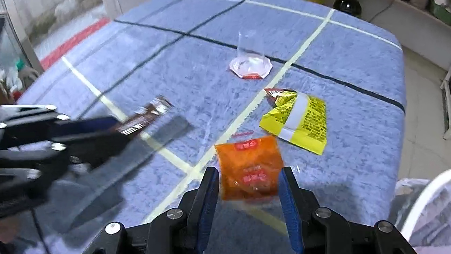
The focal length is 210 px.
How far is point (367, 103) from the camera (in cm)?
18.1
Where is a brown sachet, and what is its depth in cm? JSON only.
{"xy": [145, 116], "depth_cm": 13.6}
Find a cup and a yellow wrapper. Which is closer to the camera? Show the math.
Cup: pixel (249, 52), depth ≈ 24.2 cm
Yellow wrapper: pixel (299, 120), depth ≈ 15.0 cm
Depths: 15.0 < 24.2
Closer to the camera: yellow wrapper
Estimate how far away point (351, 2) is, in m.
0.82
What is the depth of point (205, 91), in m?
0.20
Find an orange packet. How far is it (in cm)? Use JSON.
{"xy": [249, 170], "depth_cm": 14.4}
